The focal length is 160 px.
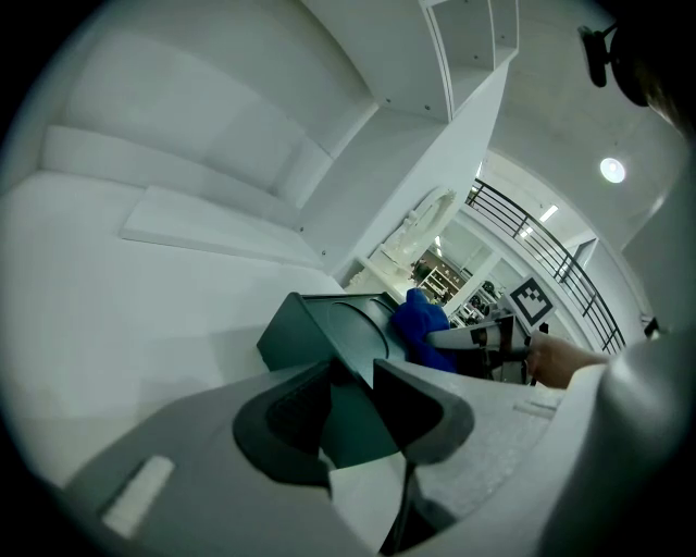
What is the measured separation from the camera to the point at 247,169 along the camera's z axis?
1.046ft

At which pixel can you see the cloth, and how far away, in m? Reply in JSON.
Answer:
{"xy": [419, 325], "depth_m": 0.224}

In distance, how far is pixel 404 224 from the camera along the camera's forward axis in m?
1.011

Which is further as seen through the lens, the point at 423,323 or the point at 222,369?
the point at 423,323

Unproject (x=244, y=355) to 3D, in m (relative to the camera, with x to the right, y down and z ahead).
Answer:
(-0.103, 0.075, 0.135)

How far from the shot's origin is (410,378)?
0.068 m

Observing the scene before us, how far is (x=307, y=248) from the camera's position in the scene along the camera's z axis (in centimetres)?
44.7

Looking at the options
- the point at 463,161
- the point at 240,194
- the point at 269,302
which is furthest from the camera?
the point at 463,161

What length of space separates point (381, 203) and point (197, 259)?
1.227ft

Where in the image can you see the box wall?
(326, 325)

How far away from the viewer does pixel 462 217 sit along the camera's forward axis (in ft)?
9.575

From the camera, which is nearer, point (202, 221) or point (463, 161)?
point (202, 221)

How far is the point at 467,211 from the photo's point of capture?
2.820 metres

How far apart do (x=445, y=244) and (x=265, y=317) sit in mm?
5014

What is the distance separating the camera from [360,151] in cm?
39.8

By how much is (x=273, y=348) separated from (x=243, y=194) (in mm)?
386

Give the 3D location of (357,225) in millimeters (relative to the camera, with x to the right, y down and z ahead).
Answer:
(19, -132, 398)

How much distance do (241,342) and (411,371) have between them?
0.159 meters

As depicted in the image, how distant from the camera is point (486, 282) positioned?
2959 millimetres
